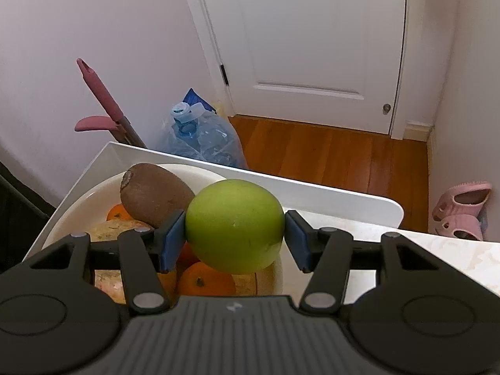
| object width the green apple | 4.3 centimetres |
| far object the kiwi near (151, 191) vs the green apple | the kiwi |
